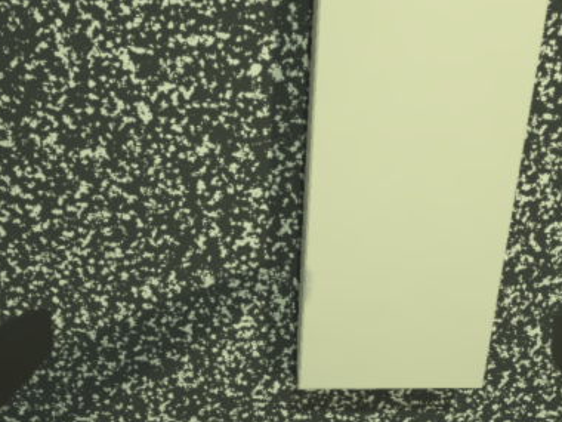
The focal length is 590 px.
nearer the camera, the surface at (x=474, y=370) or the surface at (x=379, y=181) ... surface at (x=379, y=181)
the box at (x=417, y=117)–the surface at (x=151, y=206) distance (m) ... 0.104
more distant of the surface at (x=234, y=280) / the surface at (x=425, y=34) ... surface at (x=234, y=280)
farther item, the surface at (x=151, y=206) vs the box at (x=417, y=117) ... surface at (x=151, y=206)
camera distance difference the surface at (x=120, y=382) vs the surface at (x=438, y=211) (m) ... 0.061
